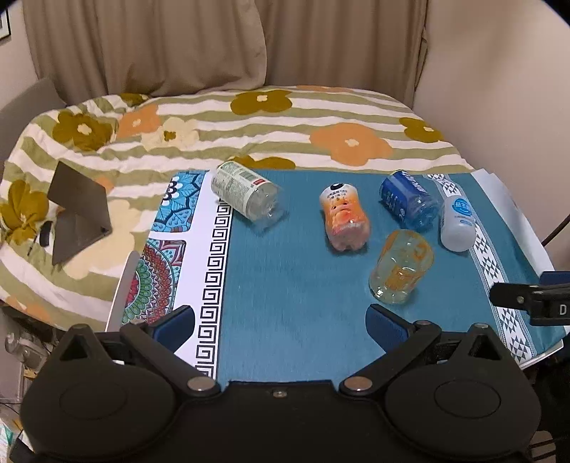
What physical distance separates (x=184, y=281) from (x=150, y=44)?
141.3 centimetres

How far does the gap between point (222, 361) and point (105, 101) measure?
58.27 inches

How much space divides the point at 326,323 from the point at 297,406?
25.9cm

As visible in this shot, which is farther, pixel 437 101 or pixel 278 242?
pixel 437 101

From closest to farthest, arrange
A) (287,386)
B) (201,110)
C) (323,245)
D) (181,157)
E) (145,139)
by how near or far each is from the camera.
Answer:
(287,386) < (323,245) < (181,157) < (145,139) < (201,110)

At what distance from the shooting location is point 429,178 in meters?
0.482

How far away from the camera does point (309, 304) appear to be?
0.318 metres

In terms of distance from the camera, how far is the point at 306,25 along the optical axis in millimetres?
1009

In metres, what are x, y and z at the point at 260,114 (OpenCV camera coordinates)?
(-0.078, -0.529, 0.968)

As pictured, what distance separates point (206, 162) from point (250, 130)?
22.7 centimetres

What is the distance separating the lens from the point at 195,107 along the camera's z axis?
101.3 centimetres

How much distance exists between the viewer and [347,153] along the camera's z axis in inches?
32.56

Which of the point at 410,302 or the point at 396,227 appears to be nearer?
the point at 410,302

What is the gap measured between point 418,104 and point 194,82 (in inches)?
49.80

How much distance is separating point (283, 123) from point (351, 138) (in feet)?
0.856

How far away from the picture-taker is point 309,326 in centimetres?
30.1

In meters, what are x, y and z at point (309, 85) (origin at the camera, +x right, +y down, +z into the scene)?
(0.153, -0.845, 1.203)

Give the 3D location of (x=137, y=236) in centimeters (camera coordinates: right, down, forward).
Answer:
(-36.6, -2.7, 61.5)

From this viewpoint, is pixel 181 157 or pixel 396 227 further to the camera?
pixel 181 157

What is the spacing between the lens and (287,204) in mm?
421

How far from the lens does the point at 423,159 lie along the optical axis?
80.1 cm

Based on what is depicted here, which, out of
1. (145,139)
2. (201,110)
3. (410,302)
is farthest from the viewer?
(201,110)

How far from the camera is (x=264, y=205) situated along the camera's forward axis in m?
0.377
